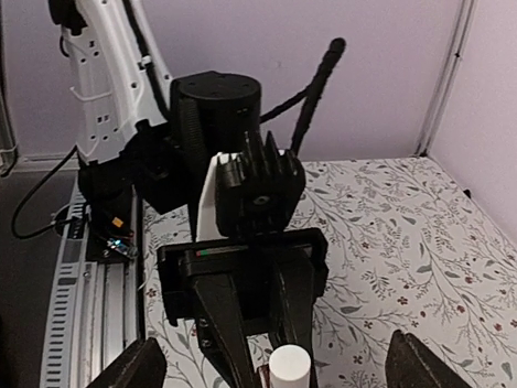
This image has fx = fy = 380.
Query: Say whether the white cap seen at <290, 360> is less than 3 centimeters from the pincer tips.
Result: No.
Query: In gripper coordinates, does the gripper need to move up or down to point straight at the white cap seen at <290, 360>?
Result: Down.
